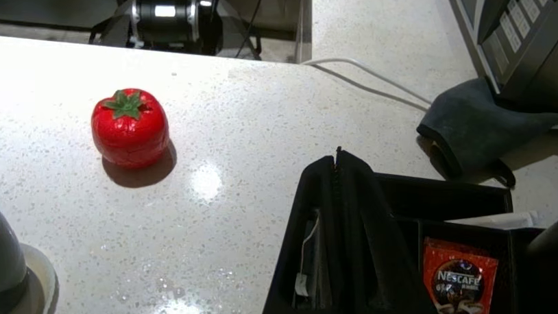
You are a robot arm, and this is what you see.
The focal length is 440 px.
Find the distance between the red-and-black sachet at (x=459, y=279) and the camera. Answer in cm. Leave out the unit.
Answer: 36.3
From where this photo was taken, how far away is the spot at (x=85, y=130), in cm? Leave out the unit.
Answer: 50.8
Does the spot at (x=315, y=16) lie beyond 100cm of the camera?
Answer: No.
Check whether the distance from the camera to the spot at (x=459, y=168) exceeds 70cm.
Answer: No.
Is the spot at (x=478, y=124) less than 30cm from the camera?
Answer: No.
